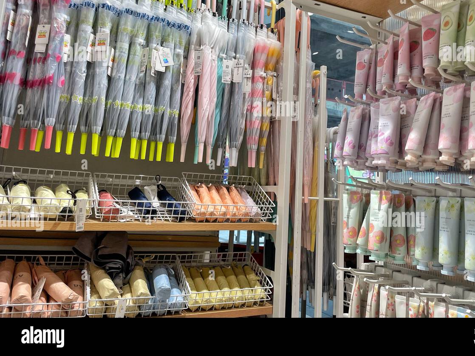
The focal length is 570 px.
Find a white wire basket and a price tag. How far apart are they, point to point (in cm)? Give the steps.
White wire basket: at (145, 301), depth ≈ 199.2 cm
Price tag: at (80, 215), depth ≈ 195.6 cm
Offset across the image ≈ 37.7 cm
Depth offset = 199.2 - 195.6 = 3.6 cm
Straight-line distance = √(offset across the image² + depth offset²) = √(37.7² + 3.6²) = 37.9 cm
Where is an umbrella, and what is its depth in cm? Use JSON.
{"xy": [57, 43], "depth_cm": 201.2}
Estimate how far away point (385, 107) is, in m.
1.851
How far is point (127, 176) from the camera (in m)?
2.515
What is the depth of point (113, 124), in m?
2.144
